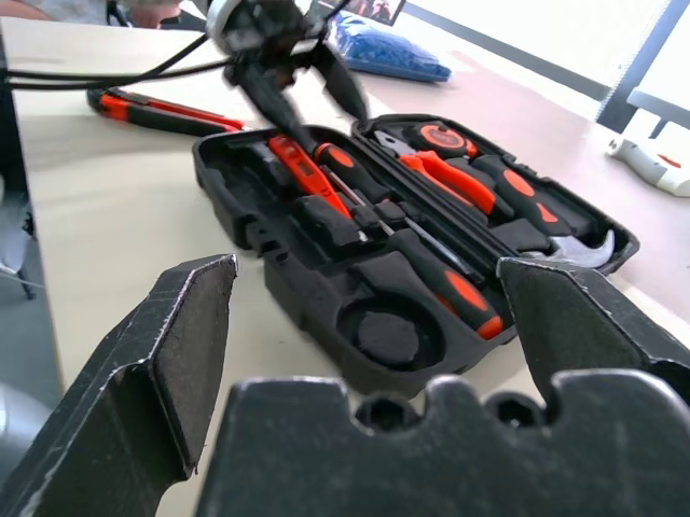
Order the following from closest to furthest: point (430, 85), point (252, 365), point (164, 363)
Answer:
point (164, 363) < point (252, 365) < point (430, 85)

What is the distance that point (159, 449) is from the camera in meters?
0.063

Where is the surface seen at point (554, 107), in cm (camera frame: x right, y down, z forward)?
(37.8, -26.1, 74.7)

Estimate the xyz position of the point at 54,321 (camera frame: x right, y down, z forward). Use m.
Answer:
(-0.142, 0.033, 0.210)

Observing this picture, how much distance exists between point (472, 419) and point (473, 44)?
107.5cm

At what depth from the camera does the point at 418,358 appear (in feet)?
0.712

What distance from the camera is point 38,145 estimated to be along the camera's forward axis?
1.055 feet

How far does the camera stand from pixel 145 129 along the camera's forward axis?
1.218ft

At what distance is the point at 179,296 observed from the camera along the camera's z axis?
0.069 m

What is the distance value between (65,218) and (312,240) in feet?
0.515

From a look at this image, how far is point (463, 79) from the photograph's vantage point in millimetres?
764

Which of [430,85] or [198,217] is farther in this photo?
[430,85]

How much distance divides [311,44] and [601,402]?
0.332m

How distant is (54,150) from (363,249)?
0.812 ft

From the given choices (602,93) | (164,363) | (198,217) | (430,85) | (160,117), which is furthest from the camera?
(602,93)

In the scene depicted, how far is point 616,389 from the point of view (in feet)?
0.163

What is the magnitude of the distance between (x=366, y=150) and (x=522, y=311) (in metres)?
0.292

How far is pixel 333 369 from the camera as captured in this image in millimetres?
218

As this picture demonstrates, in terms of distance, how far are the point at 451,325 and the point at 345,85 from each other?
22.1cm

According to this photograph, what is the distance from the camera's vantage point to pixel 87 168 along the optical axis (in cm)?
31.2

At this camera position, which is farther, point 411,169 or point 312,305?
point 411,169

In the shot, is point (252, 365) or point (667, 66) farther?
point (667, 66)

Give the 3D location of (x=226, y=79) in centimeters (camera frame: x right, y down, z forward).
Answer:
(-8.4, -13.1, 31.5)
